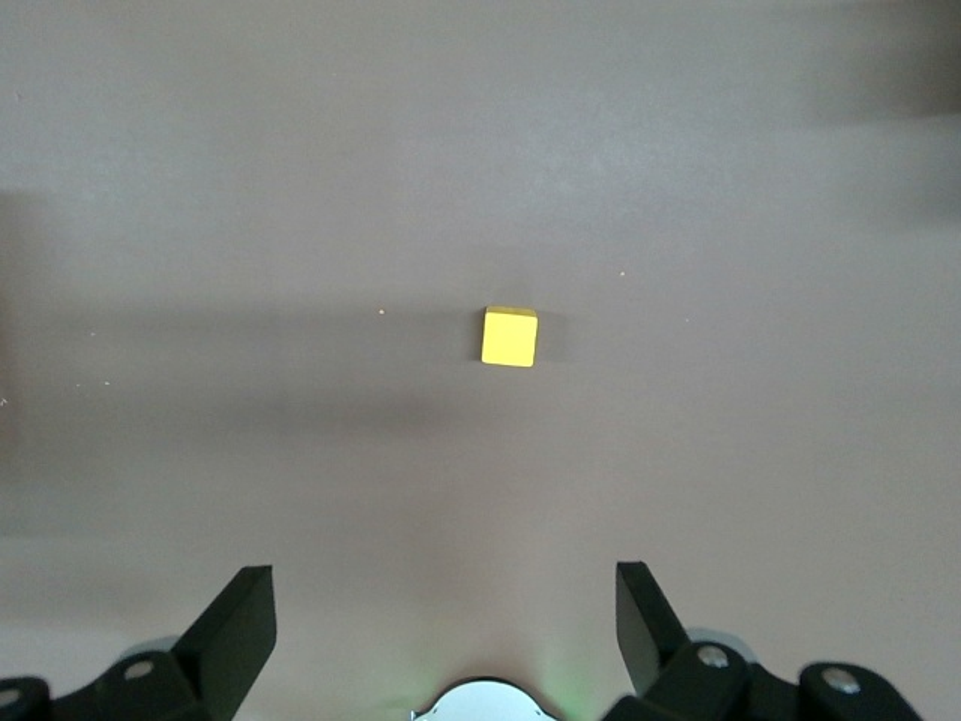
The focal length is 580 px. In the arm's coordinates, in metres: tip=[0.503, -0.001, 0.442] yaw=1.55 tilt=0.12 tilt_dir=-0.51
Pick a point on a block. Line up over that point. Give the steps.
Block: at (508, 326)
Spot straight below the gripper: (492, 331)
Offset right in the picture ≈ 0.015 m
Offset up in the picture ≈ 0.005 m
Picture right, in the arm's axes = (cos(yaw), sin(yaw)) = (cos(1.55), sin(1.55)) = (0.021, 1.000)
Picture up, in the arm's axes = (-sin(yaw), cos(yaw)) = (-1.000, 0.021)
Move = offset right × picture right + offset up × picture up = 0.015 × (0.021, 1.000) + 0.005 × (-1.000, 0.021) = (-0.005, 0.015) m
Target = tip + move = (0.503, -0.001) + (-0.005, 0.015) = (0.498, 0.014) m
Length of the move = √((-0.005)² + 0.015²) = 0.016 m
Lined up before the move (within 0.02 m)? 0.016 < 0.02, so yes
